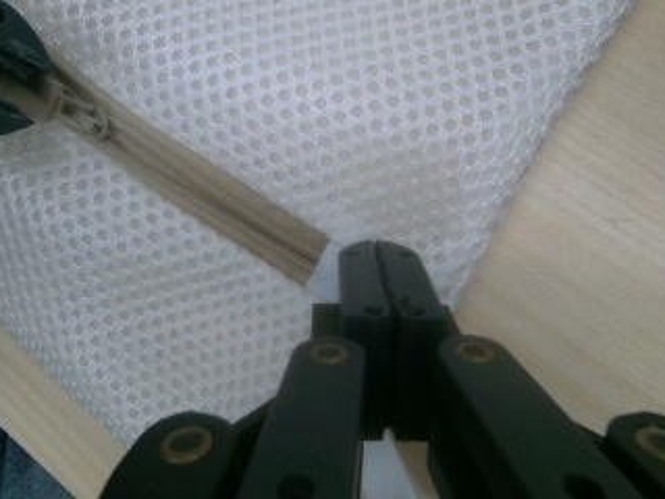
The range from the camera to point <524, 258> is 107 mm.
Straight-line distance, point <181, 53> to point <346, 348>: 92 mm.
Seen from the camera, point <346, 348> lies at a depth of 68 mm.
